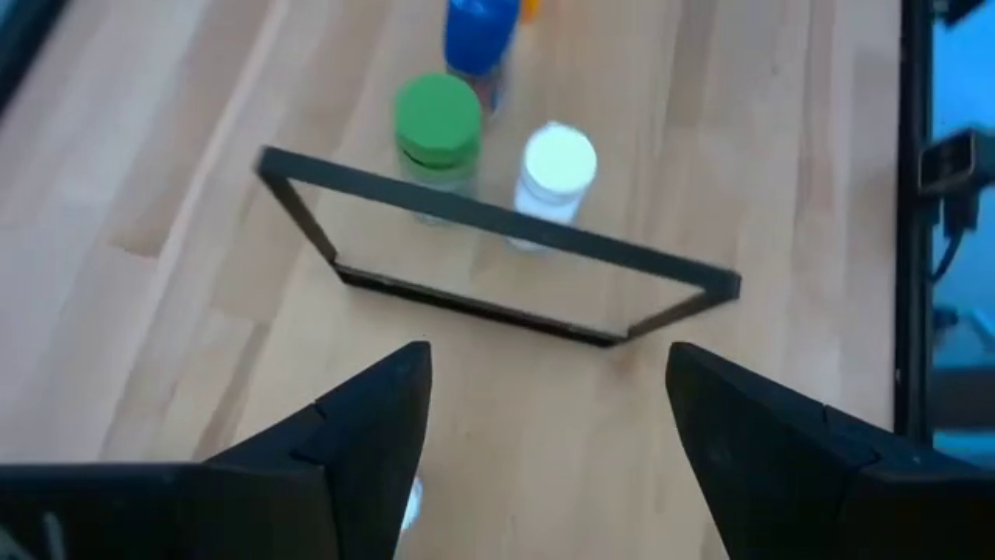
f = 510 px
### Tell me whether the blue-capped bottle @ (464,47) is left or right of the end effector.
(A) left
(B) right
A

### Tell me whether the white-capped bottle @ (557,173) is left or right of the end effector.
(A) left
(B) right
B

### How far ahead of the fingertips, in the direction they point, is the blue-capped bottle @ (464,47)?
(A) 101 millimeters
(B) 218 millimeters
B

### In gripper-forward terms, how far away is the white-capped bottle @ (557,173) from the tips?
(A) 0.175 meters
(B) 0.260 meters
A

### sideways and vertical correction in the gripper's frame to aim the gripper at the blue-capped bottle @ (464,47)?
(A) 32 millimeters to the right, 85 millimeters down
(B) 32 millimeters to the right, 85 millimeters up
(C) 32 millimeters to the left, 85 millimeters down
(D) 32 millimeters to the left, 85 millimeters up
D

